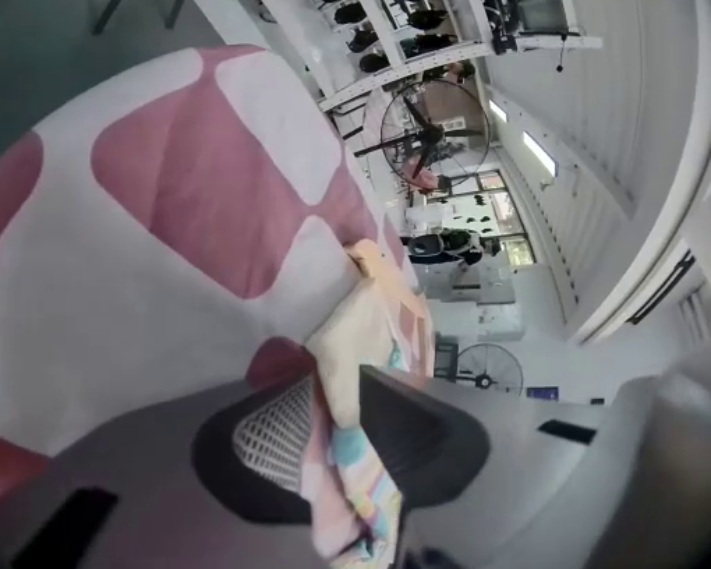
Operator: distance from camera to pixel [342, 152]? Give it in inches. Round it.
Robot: Around 6 inches.
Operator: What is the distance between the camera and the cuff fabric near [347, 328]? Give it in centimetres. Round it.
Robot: Around 14 centimetres.
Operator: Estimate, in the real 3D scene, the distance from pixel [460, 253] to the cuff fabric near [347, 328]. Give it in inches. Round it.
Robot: Around 108 inches.
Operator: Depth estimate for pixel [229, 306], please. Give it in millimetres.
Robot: Around 69 millimetres.
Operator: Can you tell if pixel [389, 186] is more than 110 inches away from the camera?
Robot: Yes.
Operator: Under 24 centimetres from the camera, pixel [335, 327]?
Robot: Yes.
